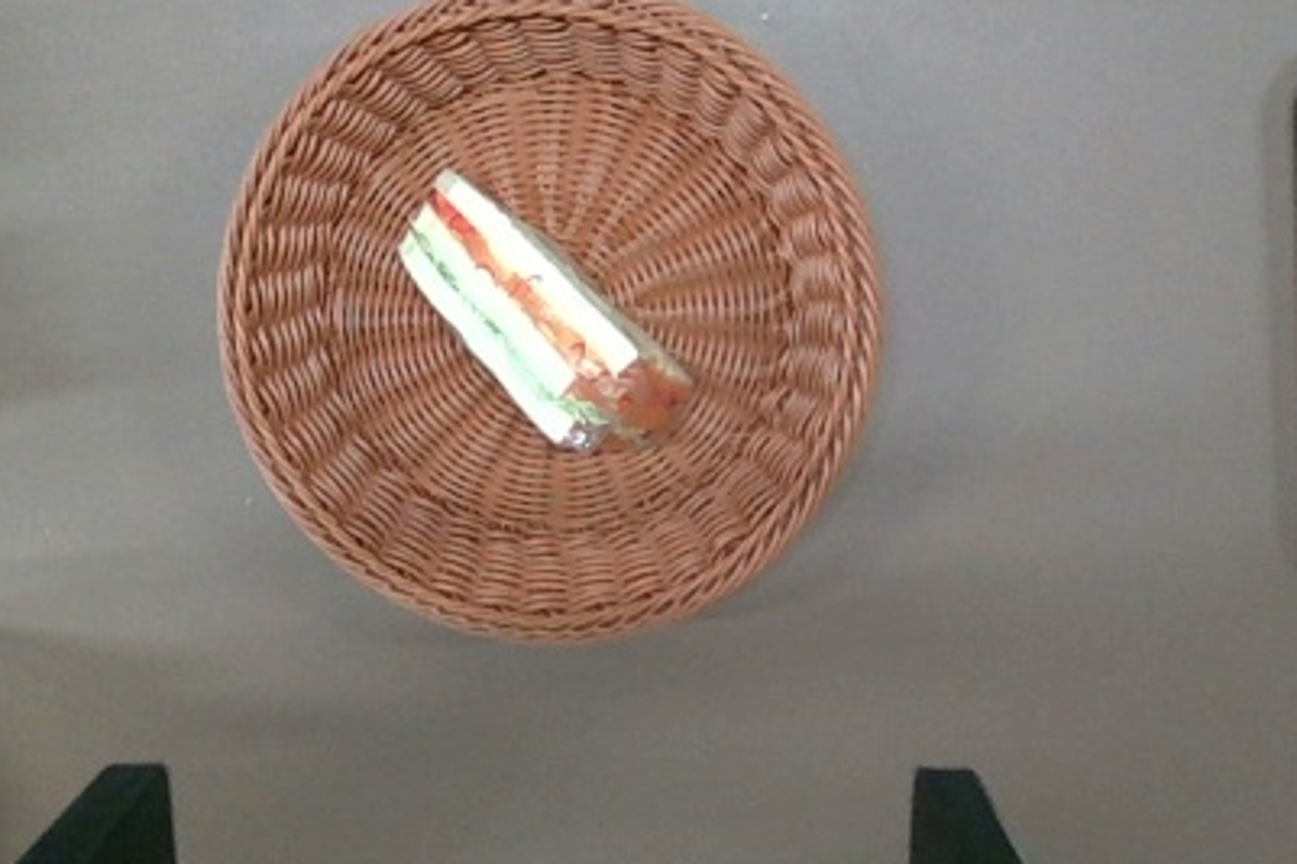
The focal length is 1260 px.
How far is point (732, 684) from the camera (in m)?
0.635
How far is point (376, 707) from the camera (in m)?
0.640
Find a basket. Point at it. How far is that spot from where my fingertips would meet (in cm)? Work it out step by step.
Where the fingertips would meet: pixel (552, 787), depth ≈ 16.3 cm
Basket: pixel (590, 101), depth ≈ 58.1 cm
Ahead = object depth - fingertip depth = 58.1 - 16.3 = 41.8 cm
Right of the fingertips ≈ -1.4 cm
Down from the fingertips ≈ -18.4 cm
Straight-line distance = sqrt(ahead^2 + right^2 + down^2) = sqrt(41.8^2 + (-1.4)^2 + (-18.4)^2) = 45.7 cm
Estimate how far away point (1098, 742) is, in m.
0.636
